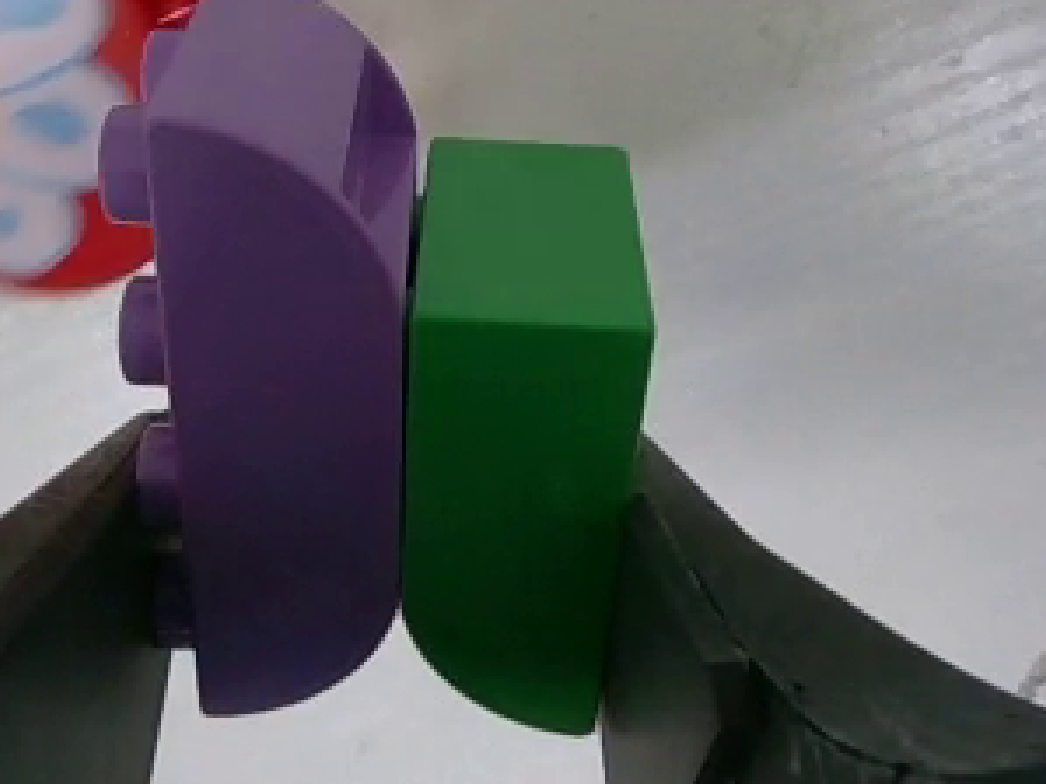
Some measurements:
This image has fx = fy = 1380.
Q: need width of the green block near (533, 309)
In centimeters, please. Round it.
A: 2 centimeters
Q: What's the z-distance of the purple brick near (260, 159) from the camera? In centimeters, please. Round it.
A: 10 centimeters
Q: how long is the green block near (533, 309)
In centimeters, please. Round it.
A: 5 centimeters
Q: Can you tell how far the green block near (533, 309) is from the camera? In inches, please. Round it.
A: 4 inches
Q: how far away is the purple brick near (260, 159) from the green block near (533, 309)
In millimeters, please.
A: 26 millimeters
